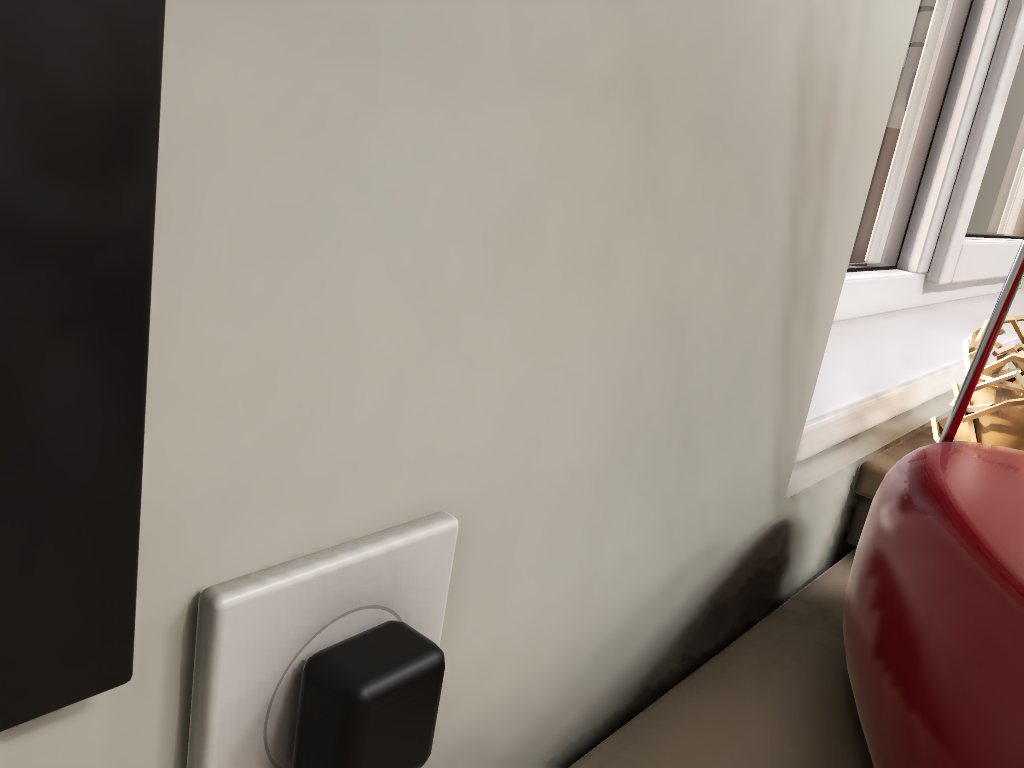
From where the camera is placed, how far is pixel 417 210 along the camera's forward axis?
227 millimetres

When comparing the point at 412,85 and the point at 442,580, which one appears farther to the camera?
the point at 442,580

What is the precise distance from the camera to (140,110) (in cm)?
15.3

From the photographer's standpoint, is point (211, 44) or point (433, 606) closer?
point (211, 44)

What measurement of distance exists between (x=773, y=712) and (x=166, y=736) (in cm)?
32.0

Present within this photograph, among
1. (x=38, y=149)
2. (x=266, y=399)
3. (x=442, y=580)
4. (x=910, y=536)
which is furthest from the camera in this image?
(x=910, y=536)

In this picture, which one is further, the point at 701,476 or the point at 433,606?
the point at 701,476

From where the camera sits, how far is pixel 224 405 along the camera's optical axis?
200mm

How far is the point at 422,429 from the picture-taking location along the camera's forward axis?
0.835ft

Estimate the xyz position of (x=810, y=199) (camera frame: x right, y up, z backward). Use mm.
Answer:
(141, 87, -419)

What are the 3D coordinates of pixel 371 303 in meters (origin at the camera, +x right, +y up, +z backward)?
(-0.036, 0.020, -0.225)

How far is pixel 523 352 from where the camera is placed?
0.921 ft

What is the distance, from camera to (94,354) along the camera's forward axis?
0.160 meters

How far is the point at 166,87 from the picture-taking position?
0.550 feet

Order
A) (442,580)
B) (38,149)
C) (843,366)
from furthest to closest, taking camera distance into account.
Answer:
(843,366) > (442,580) > (38,149)

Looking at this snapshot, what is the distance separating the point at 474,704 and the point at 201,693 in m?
0.134

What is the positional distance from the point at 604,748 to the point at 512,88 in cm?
29.0

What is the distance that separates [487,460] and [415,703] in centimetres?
8.0

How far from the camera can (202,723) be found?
0.214 m

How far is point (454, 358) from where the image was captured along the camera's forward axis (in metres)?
0.256

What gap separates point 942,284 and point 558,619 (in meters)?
1.173

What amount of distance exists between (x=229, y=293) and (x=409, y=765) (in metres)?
0.136

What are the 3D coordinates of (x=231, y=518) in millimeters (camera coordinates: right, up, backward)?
(-67, -32, -211)
